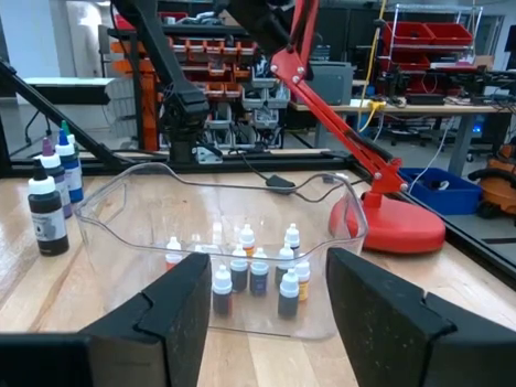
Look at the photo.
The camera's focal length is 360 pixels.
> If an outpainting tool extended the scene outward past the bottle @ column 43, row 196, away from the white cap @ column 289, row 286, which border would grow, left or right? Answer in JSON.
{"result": "left"}
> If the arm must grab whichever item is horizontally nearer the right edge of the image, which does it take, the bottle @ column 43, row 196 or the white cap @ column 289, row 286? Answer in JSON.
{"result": "the white cap"}
